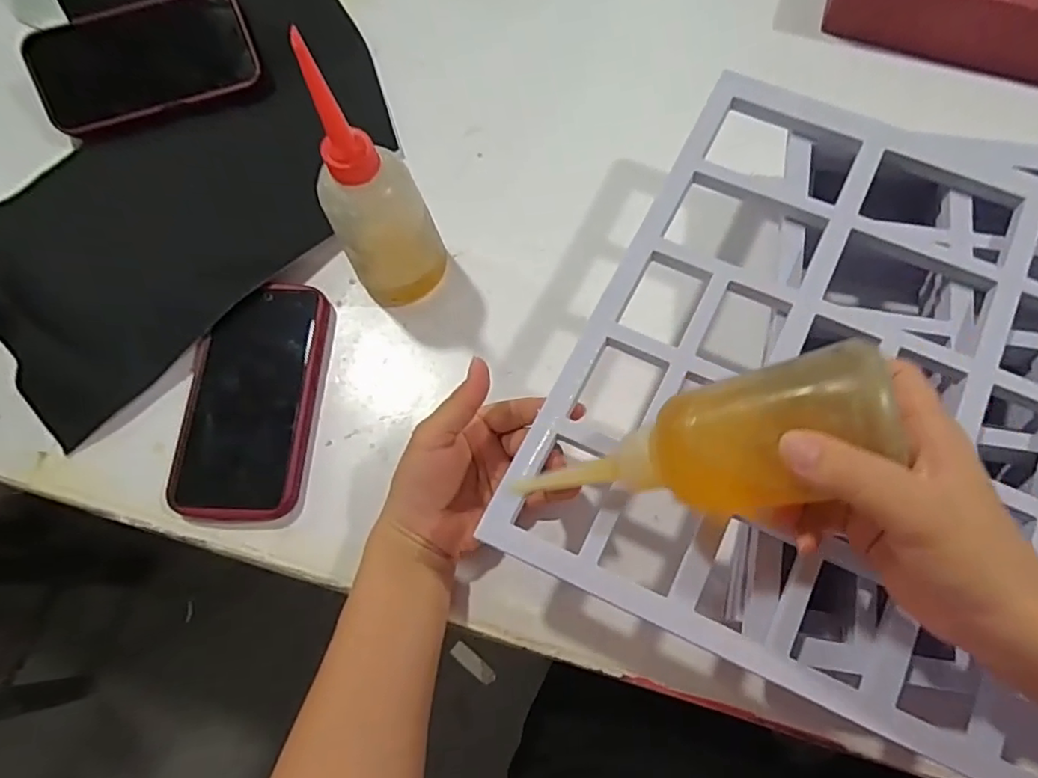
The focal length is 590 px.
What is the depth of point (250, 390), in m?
0.396
